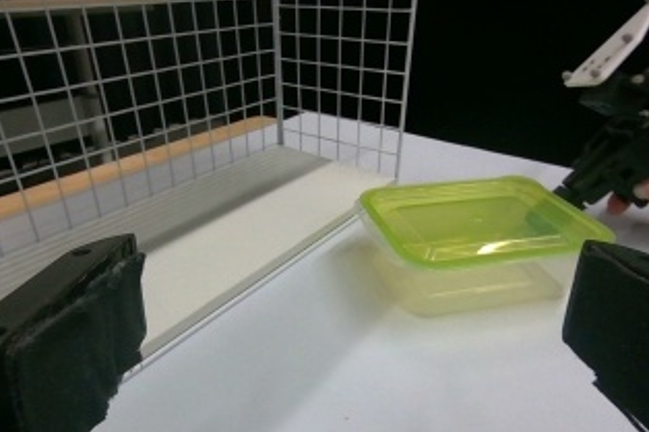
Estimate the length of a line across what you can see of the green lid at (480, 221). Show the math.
Real size ≈ 14.6 cm
Edges: (379, 230), (583, 213)
Apparent size = √((583 − 379)² + (230 − 213)²) = 205 px
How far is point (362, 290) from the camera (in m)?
0.321
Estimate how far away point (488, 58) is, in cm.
70.6
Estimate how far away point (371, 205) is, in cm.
33.2
